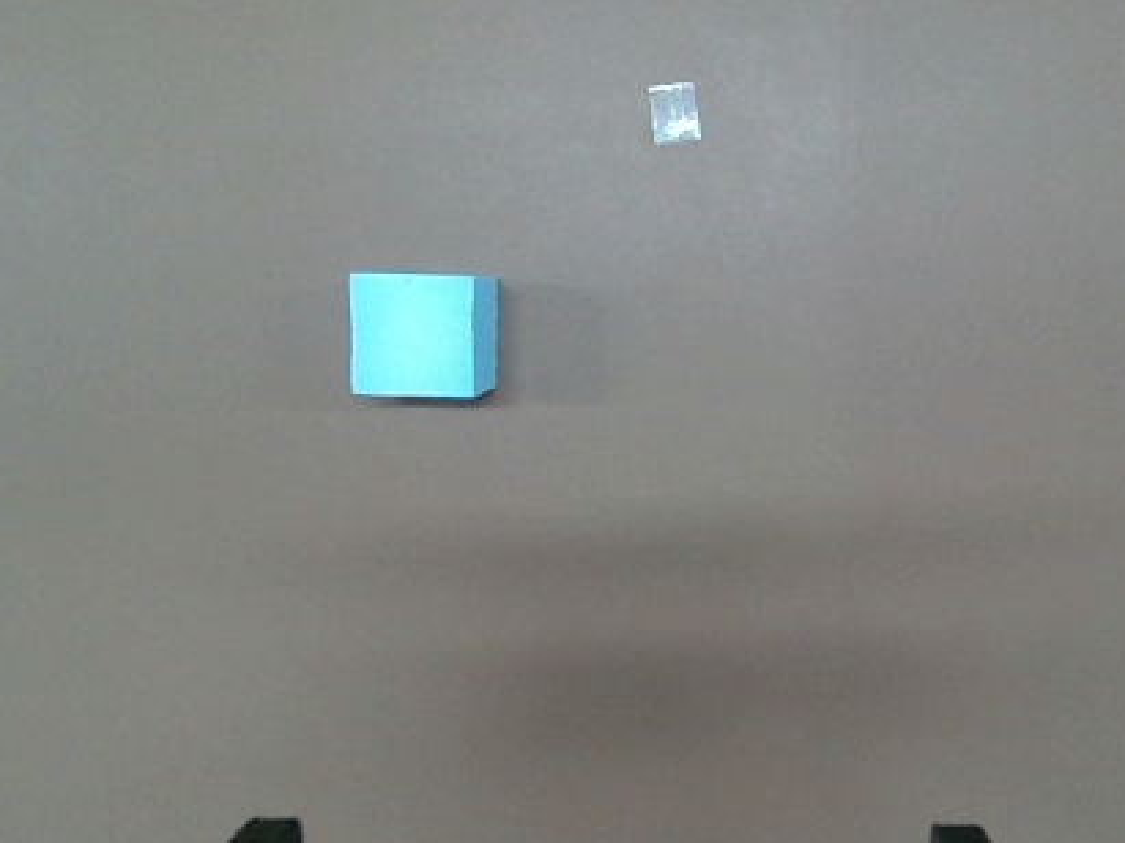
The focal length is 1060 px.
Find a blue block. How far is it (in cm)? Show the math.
Location: (420, 324)
Endpoints: (351, 336), (496, 336)
Size in the image = 496 - 351 = 145 px
Actual size: about 7.2 cm
Distance from the camera = focal length * actual size / size in the image = 1060 * 7.2 / 145 = 52.6 cm
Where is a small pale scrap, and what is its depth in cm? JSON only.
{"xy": [674, 124], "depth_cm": 55.9}
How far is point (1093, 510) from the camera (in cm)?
58.7
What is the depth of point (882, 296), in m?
0.571
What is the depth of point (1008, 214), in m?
0.562
